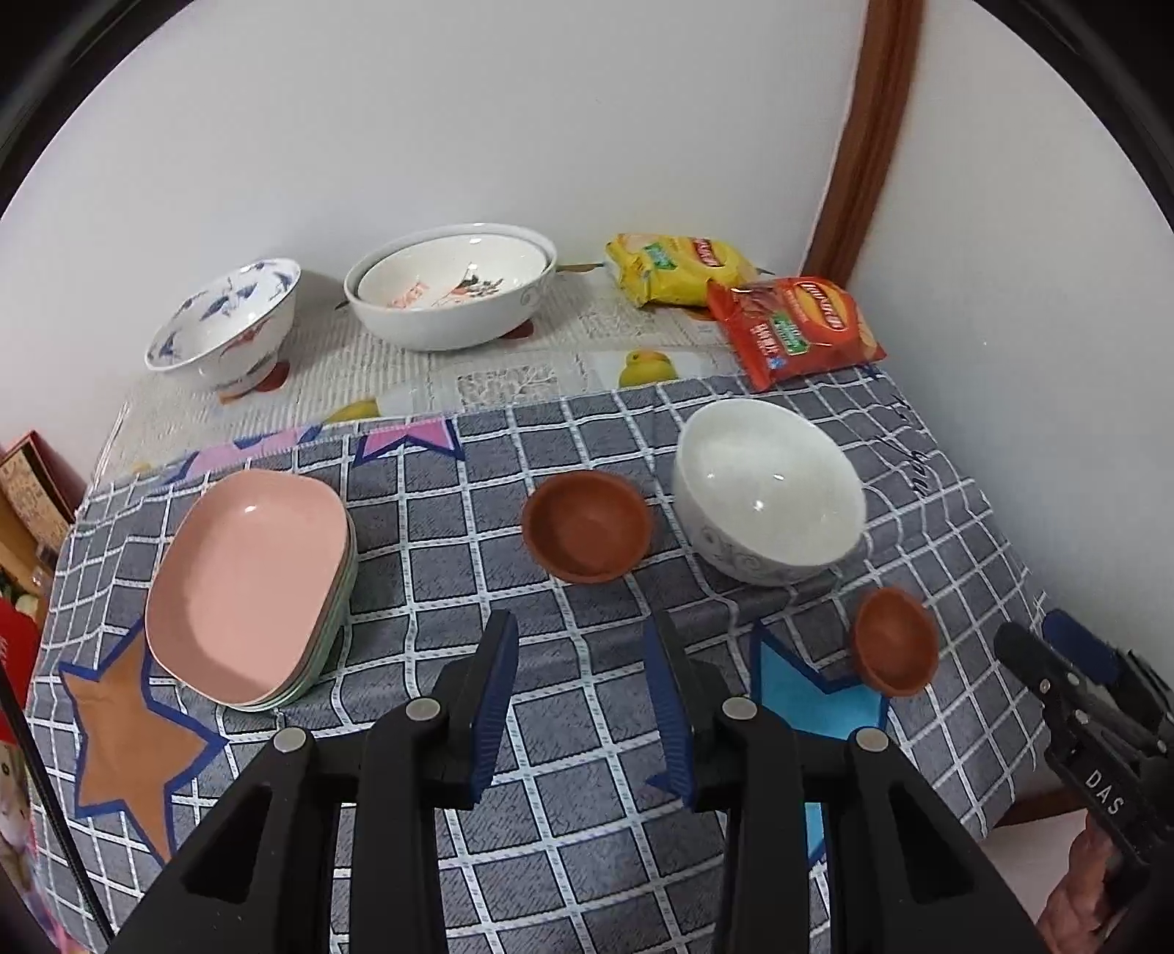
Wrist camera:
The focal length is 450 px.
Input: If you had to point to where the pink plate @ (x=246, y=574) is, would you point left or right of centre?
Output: left
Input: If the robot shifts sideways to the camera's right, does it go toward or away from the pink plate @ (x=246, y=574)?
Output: away from
